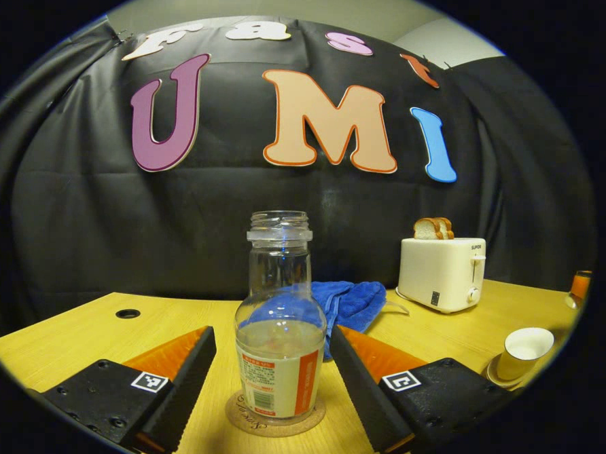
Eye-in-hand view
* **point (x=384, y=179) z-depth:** 0.494m.
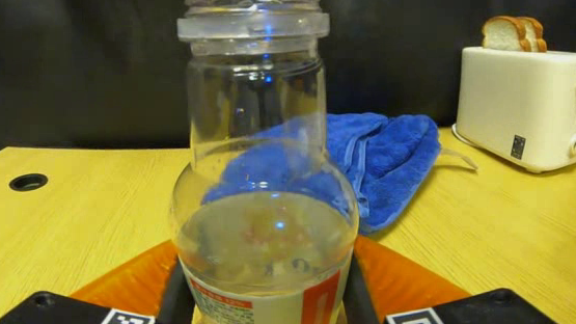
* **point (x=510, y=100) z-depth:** 0.340m.
